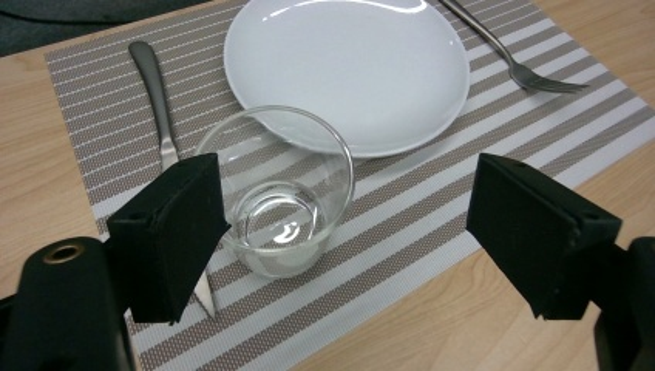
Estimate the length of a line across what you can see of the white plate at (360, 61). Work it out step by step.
Real size ≈ 19.3 cm
Edge pixels: (227, 78), (468, 78)
Size in the image = 468 − 227 = 241 px
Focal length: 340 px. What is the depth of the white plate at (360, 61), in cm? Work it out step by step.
Distance from the camera = focal length × real size ÷ size in the image = 340 × 19.3 ÷ 241 = 27.2 cm
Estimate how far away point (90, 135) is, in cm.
24.5
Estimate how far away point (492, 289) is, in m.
0.219
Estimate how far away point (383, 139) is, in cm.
24.8
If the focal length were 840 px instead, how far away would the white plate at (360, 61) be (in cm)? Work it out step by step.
Distance from the camera = focal length × real size ÷ size in the image = 840 × 19.3 ÷ 241 = 67.3 cm
